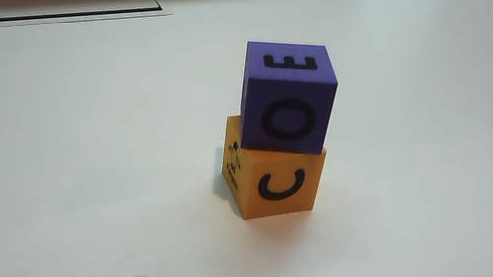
the depth at the block @ x=289, y=92 in cm?
25.8 centimeters
For my lab report, what is the width of the block @ x=289, y=92 in cm?
5.2 centimeters
